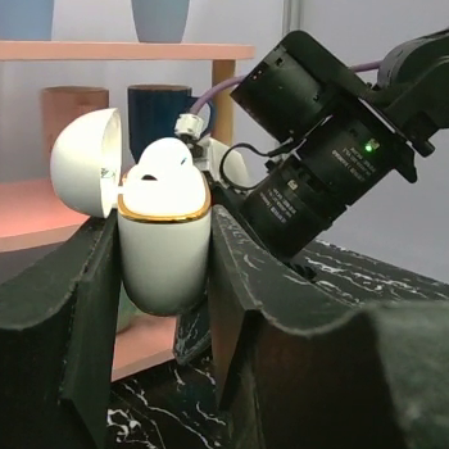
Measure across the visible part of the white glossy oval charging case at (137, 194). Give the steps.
True size ≈ 5.4 cm
Endpoints: (82, 116), (204, 288)
Size in pixels = √((204 - 82)² + (288 - 116)²) = 211 px
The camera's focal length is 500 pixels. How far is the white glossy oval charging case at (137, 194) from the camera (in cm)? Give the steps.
Depth = focal length · true size / size in pixels = 500 · 5.4 / 211 = 12.8 cm
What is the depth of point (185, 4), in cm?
60.8
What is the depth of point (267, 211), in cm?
35.6
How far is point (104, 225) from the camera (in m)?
0.121
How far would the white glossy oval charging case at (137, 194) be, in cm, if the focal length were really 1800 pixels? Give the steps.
Depth = focal length · true size / size in pixels = 1800 · 5.4 / 211 = 46.1 cm
